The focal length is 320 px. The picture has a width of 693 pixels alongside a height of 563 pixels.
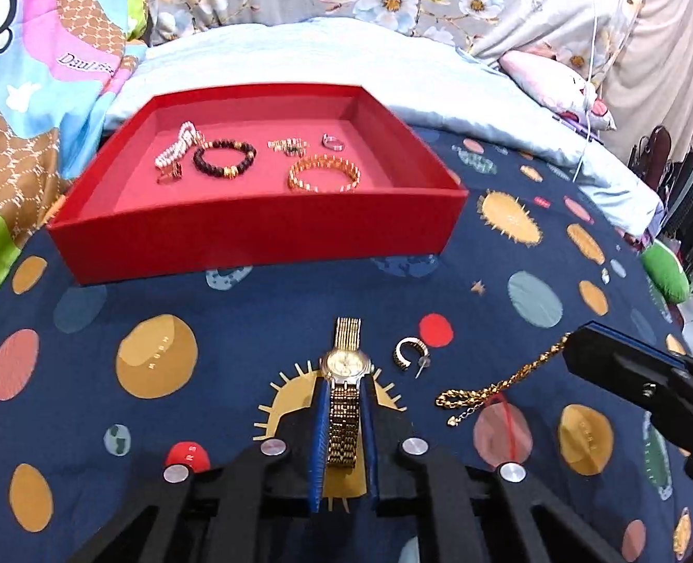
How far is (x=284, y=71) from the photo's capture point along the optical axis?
38.9cm

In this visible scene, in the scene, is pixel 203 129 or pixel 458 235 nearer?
pixel 458 235

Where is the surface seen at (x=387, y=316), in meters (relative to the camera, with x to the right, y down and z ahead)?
(0.022, 0.018, 0.168)

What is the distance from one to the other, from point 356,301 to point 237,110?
0.271m

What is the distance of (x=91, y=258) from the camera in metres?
0.136

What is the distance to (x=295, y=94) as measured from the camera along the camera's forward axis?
1.012ft

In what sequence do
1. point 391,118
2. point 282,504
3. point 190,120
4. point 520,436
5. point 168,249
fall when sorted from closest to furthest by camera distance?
point 282,504, point 520,436, point 168,249, point 391,118, point 190,120

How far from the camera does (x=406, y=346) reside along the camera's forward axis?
0.158 m

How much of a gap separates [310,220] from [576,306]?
0.672 ft

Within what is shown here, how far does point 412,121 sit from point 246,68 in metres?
0.262

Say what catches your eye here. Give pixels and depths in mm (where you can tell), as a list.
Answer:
- ring (333, 142)
- hoop earring (411, 352)
- gold chain (494, 386)
- pearl bracelet (176, 145)
- gold bangle (324, 174)
- red tray (260, 241): 164 mm

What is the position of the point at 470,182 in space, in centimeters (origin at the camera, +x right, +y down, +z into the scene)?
(12.3, -10.0, 29.2)

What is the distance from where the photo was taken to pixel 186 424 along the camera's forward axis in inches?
4.48

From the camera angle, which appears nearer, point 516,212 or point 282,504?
point 282,504

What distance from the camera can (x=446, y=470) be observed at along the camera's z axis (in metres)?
0.065

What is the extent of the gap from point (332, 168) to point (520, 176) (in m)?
0.246

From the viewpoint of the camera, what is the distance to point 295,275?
0.584 ft

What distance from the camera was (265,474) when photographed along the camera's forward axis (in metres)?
0.066
